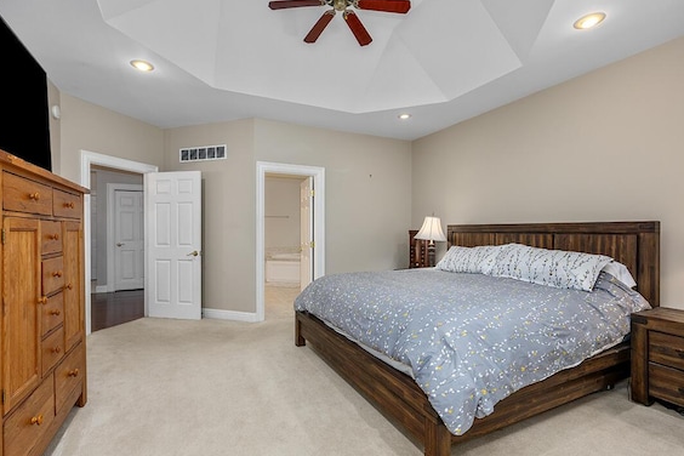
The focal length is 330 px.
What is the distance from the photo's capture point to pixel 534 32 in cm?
258

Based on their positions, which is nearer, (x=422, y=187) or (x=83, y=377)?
(x=83, y=377)

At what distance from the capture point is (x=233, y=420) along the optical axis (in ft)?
6.55

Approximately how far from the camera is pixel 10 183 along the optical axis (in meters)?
1.25

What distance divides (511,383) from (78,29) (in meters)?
3.66

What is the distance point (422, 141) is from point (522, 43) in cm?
248

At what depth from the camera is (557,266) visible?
104 inches

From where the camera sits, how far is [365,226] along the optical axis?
5.06 metres

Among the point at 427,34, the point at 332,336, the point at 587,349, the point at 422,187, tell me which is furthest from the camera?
the point at 422,187

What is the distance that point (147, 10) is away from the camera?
8.27ft

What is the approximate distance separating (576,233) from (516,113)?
1.51 meters

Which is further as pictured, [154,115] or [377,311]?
[154,115]

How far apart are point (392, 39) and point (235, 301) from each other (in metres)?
3.53

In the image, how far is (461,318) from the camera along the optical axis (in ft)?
5.62

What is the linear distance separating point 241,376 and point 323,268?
2.23m

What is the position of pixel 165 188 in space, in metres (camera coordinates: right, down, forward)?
(-2.35, -0.52, 4.38)

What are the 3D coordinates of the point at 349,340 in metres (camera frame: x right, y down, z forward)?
(0.06, 0.82, 2.39)

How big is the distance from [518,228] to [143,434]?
3674mm

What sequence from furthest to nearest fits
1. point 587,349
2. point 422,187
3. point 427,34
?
point 422,187 > point 427,34 > point 587,349

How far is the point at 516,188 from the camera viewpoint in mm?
3786

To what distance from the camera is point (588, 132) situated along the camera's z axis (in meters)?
3.14

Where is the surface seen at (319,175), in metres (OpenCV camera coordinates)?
(-0.32, -0.73, 4.67)
